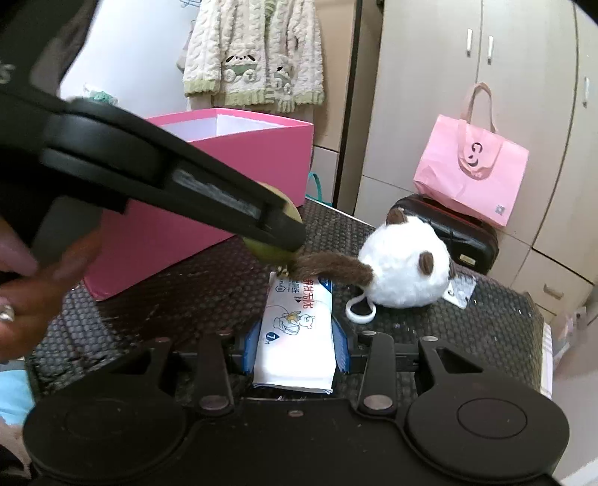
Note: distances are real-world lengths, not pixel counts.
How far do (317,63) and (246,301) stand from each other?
3.433 ft

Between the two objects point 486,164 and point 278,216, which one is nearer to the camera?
point 278,216

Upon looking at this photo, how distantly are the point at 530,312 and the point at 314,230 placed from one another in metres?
0.27

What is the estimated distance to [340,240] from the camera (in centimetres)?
30.8

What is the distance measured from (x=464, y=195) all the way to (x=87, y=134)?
827 millimetres

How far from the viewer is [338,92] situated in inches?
39.57

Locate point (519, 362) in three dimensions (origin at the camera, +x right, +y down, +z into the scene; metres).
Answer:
(0.196, 0.089, 0.173)

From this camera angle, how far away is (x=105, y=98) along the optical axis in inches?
34.62

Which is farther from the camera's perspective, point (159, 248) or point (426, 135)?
point (426, 135)

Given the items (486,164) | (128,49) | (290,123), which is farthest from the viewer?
(128,49)

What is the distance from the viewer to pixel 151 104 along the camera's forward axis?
1.14 metres

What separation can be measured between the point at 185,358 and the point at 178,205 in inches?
1.94

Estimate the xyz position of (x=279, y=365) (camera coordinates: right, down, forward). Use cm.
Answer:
(-0.6, 4.5, 11.3)

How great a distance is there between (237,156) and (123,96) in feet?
4.29

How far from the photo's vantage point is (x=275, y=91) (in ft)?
2.93

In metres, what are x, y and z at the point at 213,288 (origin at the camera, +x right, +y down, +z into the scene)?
(-0.068, 0.024, 0.228)

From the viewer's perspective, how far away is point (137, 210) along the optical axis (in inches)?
7.40

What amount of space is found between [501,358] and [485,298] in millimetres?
73

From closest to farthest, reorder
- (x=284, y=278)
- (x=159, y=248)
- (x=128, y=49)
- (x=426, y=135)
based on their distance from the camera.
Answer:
(x=284, y=278), (x=159, y=248), (x=426, y=135), (x=128, y=49)

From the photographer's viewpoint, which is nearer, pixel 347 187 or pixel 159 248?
pixel 159 248

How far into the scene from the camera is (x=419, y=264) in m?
0.19

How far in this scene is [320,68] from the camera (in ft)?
2.97

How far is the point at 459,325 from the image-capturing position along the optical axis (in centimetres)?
20.7
